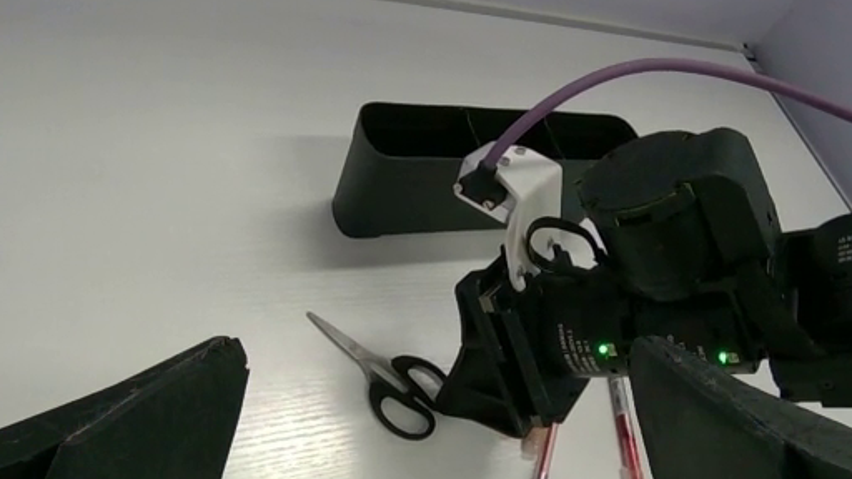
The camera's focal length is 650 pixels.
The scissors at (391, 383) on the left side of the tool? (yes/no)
yes
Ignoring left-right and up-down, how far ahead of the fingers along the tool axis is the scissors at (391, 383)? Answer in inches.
Roughly 5.5in ahead of the tips.
